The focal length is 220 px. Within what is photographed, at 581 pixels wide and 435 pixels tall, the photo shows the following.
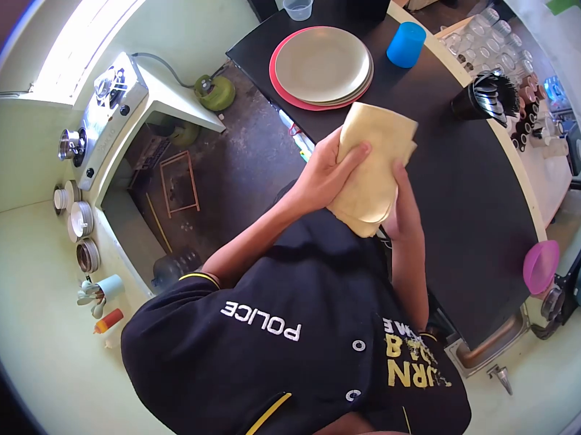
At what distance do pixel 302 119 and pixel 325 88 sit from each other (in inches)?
3.39

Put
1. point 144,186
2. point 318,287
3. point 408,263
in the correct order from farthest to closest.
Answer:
point 144,186 > point 408,263 > point 318,287

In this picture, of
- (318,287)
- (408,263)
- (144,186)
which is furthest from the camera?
(144,186)

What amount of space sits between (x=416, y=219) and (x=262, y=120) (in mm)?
1414

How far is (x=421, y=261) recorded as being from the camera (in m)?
0.330

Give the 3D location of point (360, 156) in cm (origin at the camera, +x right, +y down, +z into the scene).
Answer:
(8.9, -7.8, 26.8)

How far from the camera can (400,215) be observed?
302 mm

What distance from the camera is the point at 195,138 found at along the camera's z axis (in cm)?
158.0

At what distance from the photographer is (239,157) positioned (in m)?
1.568

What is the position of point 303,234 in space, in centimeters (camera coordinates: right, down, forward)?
(2.5, 3.1, 42.1)

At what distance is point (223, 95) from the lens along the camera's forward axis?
130.9 cm

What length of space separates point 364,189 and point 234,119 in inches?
58.72

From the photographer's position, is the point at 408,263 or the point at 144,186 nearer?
the point at 408,263

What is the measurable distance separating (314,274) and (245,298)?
0.107m

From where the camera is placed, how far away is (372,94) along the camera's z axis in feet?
1.397

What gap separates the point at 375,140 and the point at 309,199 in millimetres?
117

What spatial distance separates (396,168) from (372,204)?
6.0cm

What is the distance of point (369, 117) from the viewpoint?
236 millimetres

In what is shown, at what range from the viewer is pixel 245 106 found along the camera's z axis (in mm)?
1456

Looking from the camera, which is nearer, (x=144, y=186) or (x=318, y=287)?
(x=318, y=287)

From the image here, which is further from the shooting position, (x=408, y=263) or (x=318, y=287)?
(x=408, y=263)

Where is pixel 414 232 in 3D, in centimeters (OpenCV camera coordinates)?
(19.3, 2.3, 31.1)

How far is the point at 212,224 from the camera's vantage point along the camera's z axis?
177.7cm
